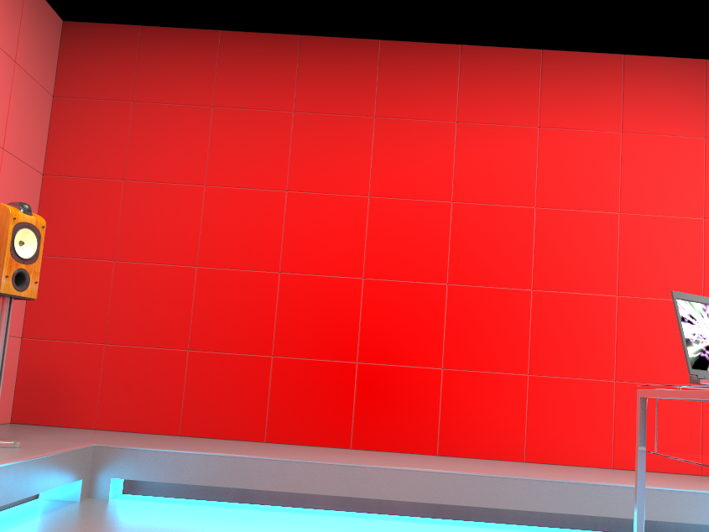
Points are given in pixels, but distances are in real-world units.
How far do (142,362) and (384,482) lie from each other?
5.64 feet

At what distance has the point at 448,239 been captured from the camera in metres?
4.45

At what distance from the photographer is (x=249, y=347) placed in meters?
4.37

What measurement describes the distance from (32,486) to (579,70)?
3763 mm

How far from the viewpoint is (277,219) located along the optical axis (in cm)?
449

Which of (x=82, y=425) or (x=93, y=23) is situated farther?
(x=93, y=23)

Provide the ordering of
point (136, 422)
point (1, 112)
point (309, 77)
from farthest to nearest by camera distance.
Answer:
point (309, 77)
point (136, 422)
point (1, 112)

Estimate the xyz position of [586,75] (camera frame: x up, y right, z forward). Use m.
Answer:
(1.17, 1.42, 4.60)

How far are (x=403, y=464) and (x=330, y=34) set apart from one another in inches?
105

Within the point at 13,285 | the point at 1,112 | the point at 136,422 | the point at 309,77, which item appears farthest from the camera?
the point at 309,77

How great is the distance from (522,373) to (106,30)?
331 cm

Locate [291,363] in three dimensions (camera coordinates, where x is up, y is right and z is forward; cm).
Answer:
(-57, -37, 435)

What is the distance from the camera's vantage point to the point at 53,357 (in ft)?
14.4

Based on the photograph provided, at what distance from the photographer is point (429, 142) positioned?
4549 mm

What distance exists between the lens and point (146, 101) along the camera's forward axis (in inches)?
182

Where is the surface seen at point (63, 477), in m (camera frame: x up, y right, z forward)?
(-0.91, -1.25, 3.17)

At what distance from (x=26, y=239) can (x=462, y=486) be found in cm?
226

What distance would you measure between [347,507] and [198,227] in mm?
1888

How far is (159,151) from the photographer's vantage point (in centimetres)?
457

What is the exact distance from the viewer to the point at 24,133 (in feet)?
14.1

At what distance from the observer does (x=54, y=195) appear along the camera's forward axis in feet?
14.9

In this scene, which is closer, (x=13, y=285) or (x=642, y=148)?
(x=13, y=285)
